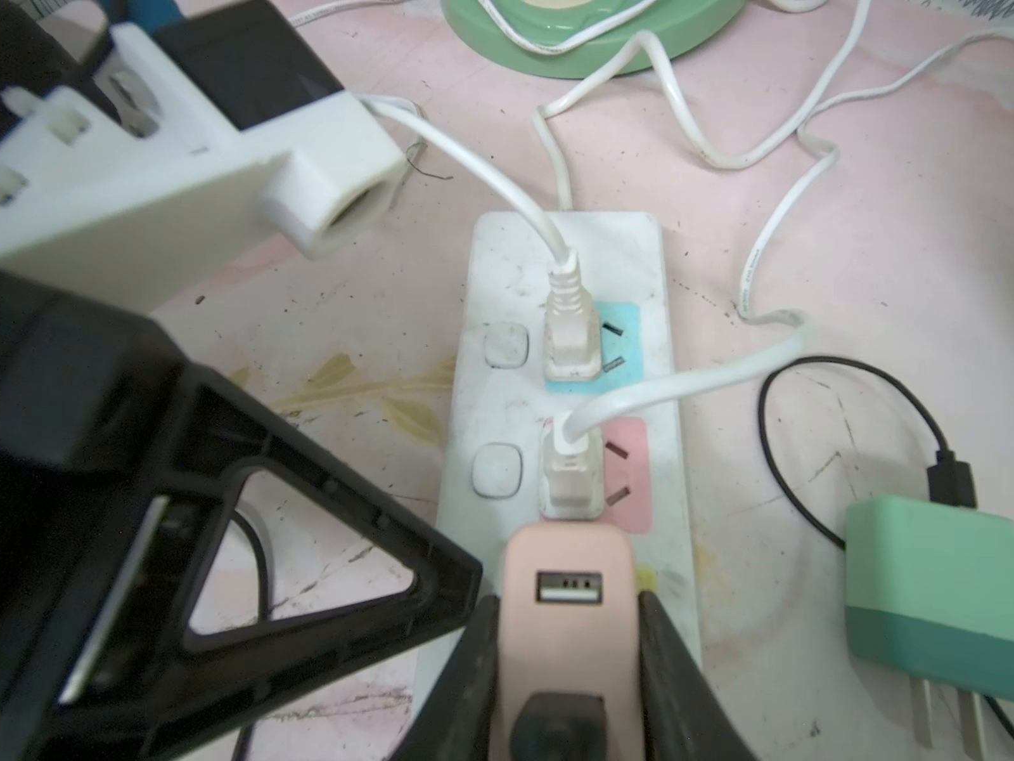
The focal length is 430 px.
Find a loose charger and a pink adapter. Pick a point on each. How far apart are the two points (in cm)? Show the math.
Loose charger: pixel (936, 579), depth ~ 12.2 cm
Pink adapter: pixel (566, 579), depth ~ 8.3 cm
Difference across the image ~ 10.8 cm
Depth difference = 12.2 - 8.3 = 3.9 cm
Total distance = sqrt(difference across the image**2 + depth difference**2) = sqrt(10.8**2 + 3.9**2) = 11.5 cm
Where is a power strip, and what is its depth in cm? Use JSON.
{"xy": [619, 262], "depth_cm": 17.2}
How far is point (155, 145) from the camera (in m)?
0.088
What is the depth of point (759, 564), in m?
0.150
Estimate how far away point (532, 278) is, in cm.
17.1
